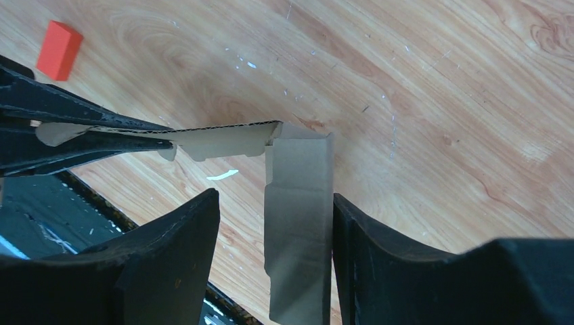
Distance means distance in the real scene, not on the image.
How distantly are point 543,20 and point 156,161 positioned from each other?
1.127 feet

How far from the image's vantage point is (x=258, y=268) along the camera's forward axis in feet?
0.981

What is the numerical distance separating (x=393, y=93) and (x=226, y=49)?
0.149 m

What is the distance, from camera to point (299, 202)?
0.115m

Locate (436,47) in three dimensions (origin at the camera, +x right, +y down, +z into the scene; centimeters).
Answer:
(11.9, -8.8, 22.5)

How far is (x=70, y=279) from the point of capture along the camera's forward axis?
0.048 meters

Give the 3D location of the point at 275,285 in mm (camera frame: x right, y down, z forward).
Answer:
(-4, 52, 121)

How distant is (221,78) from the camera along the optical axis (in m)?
0.262

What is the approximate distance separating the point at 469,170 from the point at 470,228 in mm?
53

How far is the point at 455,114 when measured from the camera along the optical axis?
0.765 ft

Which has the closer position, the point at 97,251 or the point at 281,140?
the point at 97,251

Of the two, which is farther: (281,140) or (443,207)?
(443,207)

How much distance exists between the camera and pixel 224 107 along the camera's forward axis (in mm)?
268

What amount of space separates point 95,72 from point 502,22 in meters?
0.356

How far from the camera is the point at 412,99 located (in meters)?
0.237

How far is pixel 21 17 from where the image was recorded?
0.286 meters

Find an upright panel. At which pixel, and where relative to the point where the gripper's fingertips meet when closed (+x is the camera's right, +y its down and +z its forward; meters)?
[301,223], offset (0.013, 0.007, -0.034)
